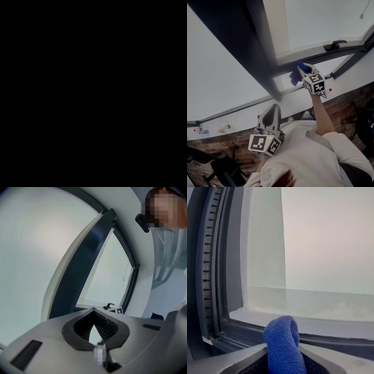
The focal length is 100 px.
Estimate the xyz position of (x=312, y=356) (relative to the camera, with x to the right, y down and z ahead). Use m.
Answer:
(0.026, 0.061, 0.069)

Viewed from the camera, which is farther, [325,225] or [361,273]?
[325,225]

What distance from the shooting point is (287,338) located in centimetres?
7.2

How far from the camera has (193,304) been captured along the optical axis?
0.145 m

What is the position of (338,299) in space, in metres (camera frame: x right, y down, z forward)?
(0.088, 0.028, 0.142)

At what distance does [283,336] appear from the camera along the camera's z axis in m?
0.074

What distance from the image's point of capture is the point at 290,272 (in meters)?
0.174

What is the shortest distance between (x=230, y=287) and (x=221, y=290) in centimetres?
1.7

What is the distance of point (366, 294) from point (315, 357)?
0.404 ft

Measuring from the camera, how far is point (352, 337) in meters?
0.092

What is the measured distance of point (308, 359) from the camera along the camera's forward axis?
0.223 ft

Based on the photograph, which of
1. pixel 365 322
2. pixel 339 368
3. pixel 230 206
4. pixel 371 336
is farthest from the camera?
pixel 230 206

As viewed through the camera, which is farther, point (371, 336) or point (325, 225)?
point (325, 225)

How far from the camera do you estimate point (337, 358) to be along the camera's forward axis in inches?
2.44

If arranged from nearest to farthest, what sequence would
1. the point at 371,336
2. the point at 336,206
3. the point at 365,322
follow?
the point at 371,336 → the point at 365,322 → the point at 336,206

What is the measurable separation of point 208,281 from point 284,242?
142 millimetres

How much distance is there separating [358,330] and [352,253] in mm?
108

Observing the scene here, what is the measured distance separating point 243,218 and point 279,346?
0.781 ft

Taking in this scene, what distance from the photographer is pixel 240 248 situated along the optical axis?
0.658ft

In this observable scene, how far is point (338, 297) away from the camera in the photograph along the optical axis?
0.143 meters

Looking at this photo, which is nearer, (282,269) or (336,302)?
(336,302)

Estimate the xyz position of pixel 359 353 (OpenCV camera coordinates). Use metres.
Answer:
(0.082, 0.074, 0.076)

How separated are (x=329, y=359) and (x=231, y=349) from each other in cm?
13.0
